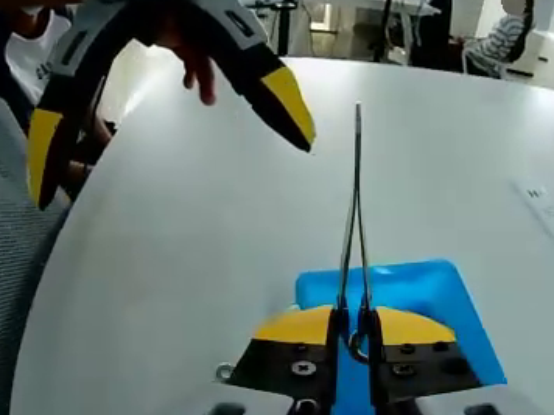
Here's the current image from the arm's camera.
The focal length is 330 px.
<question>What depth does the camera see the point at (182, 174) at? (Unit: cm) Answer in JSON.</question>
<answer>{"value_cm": 38.3}</answer>
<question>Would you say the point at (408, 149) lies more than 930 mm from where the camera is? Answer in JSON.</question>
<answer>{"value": false}</answer>
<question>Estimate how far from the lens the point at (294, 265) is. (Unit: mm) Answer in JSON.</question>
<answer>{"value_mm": 294}</answer>
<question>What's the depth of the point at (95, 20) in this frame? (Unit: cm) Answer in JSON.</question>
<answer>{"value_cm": 15.1}</answer>
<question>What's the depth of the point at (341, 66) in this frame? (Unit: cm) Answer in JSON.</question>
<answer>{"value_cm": 67.2}</answer>
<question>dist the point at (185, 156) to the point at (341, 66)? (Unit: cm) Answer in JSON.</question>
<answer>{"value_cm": 44.3}</answer>
